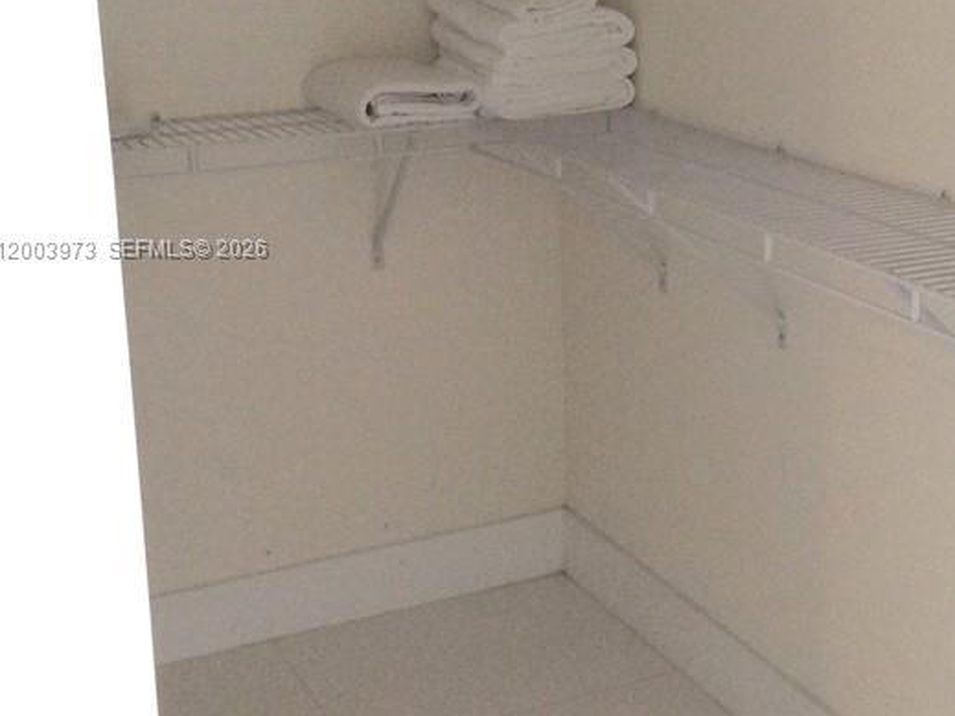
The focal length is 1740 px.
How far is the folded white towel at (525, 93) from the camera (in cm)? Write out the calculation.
Edges: (437, 62), (636, 65)
Real size ≈ 36.2 cm
Size in the image = sqrt((636 - 437)^2 + (65 - 62)^2) = 199 px
Distance from the camera = focal length * real size / size in the image = 1740 * 36.2 / 199 = 316.5 cm
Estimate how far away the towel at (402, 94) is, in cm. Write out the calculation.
Edges: (303, 94), (478, 94)
Real size ≈ 31.0 cm
Size in the image = 478 - 303 = 175 px
Distance from the camera = focal length * real size / size in the image = 1740 * 31.0 / 175 = 308.2 cm
